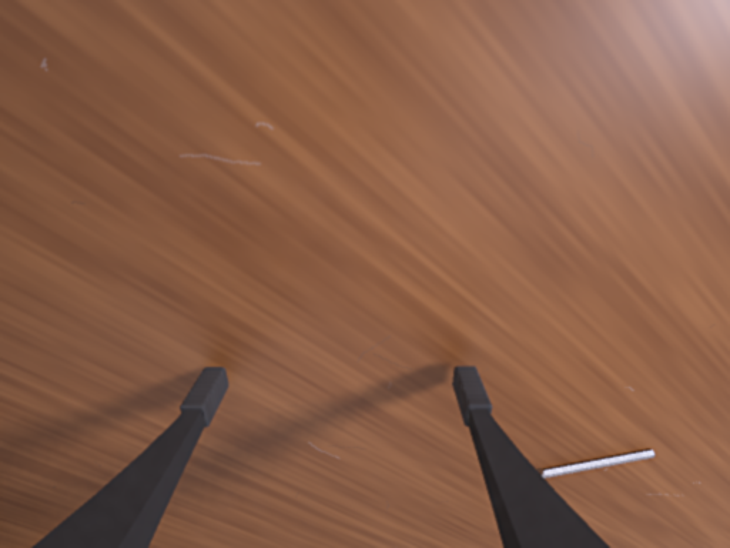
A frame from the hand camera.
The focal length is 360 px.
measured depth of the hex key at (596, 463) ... 0.150 m
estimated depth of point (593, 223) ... 0.103 m
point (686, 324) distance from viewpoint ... 0.122 m
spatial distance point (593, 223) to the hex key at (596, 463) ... 0.109 m
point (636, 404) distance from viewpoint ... 0.138 m
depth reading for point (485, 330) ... 0.119 m
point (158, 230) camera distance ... 0.098 m
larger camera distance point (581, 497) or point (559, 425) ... point (581, 497)
